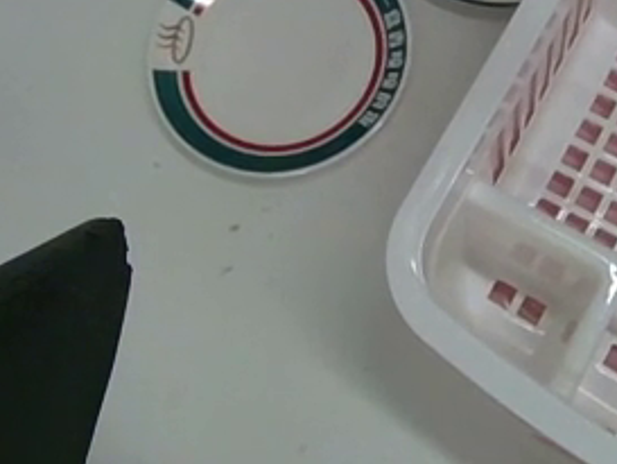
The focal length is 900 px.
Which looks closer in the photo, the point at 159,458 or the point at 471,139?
the point at 471,139

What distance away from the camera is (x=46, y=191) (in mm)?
618

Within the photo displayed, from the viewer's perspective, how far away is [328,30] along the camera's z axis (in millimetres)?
605

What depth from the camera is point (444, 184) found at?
42.5 centimetres

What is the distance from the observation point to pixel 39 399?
122mm

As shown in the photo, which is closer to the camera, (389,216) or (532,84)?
(532,84)

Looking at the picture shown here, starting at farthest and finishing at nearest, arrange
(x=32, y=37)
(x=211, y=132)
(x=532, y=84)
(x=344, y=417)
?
(x=32, y=37) → (x=211, y=132) → (x=344, y=417) → (x=532, y=84)

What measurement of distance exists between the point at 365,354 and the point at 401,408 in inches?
1.53

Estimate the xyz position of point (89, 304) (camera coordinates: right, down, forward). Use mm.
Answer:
(-32, 10, 138)

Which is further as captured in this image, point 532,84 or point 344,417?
point 344,417

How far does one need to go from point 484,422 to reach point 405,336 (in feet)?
0.228

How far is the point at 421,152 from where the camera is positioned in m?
0.582

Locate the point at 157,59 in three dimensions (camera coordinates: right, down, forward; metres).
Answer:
(-0.103, -0.118, 0.620)

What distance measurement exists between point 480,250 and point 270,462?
18.0cm

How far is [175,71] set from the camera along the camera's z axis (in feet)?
2.020

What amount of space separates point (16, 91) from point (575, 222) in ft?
1.277

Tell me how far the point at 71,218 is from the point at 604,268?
1.144 feet

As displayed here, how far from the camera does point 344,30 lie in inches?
23.73

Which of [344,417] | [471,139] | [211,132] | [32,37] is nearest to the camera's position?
[471,139]

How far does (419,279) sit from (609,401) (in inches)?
7.22

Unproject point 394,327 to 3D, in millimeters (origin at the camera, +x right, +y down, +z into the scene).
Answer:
(54, 58, 563)

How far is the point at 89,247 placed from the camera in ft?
0.453

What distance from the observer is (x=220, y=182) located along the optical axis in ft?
1.968
